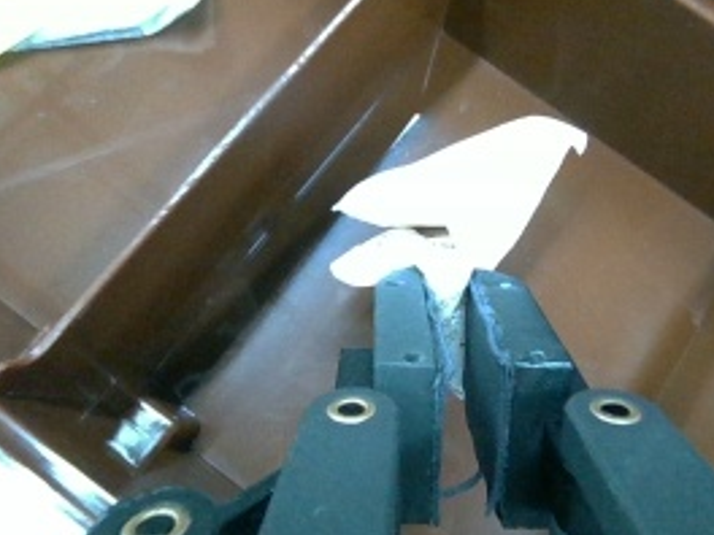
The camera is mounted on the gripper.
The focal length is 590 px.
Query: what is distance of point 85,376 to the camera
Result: 101 millimetres
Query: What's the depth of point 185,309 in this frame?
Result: 123 millimetres
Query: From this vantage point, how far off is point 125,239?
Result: 142 millimetres
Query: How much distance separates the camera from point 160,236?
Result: 96 millimetres
